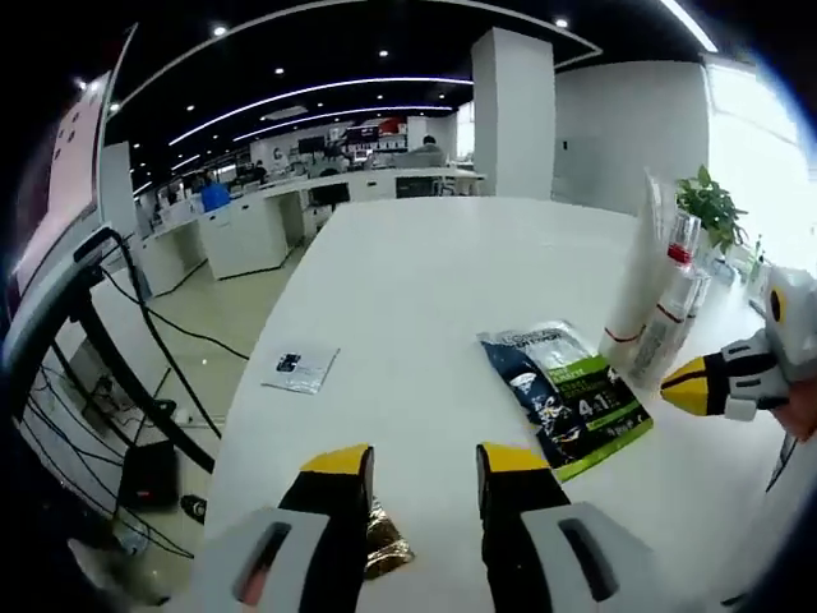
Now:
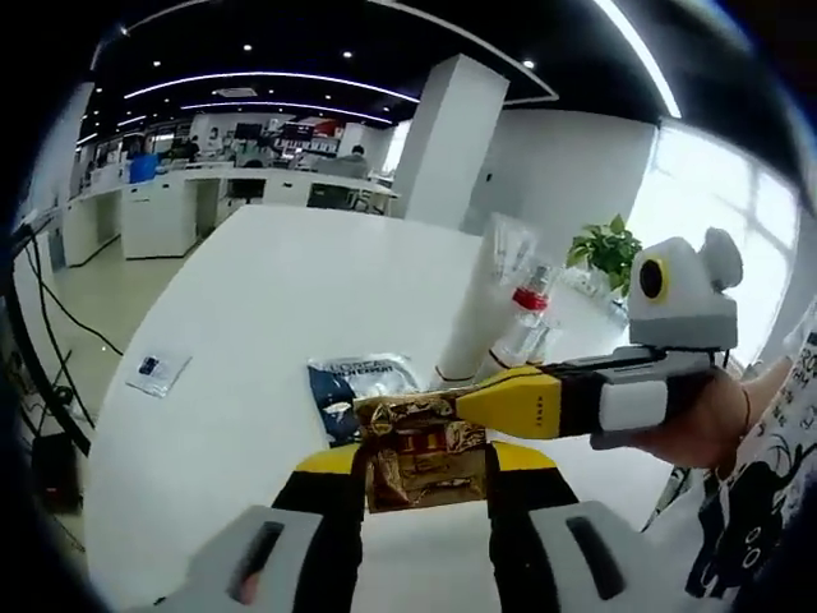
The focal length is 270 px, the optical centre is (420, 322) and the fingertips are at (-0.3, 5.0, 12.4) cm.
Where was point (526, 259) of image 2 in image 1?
[673, 212]
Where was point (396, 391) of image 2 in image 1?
[572, 357]
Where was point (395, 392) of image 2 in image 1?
[571, 359]
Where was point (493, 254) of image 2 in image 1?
[652, 208]
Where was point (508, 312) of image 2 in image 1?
[669, 266]
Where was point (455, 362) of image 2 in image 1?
[626, 321]
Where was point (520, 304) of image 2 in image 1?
[674, 259]
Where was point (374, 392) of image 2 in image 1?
[552, 360]
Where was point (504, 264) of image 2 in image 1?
[662, 218]
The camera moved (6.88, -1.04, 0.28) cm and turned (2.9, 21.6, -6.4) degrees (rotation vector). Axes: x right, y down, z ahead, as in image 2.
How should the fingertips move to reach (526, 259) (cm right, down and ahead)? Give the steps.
Same point in image 1: (673, 212)
Lens distortion: too large to triangulate
Depth by eye: about 20.9 cm
Right of the camera: about 8.8 cm
Down from the camera: about -5.3 cm
Offset = (right, down, depth) - fingertips = (8.8, -5.3, 20.9) - (-0.3, 5.0, 12.4) = (9.1, -10.3, 8.5) cm
Between the fingers? no
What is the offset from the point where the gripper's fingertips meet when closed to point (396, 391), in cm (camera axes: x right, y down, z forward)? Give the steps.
Same point in image 1: (572, 357)
Lens distortion: too large to triangulate
Depth by eye: about 25.7 cm
Right of the camera: about -2.4 cm
Down from the camera: about 6.7 cm
Offset = (right, down, depth) - fingertips = (-2.4, 6.7, 25.7) - (-0.3, 5.0, 12.4) = (-2.1, 1.7, 13.3) cm
Between the fingers? no
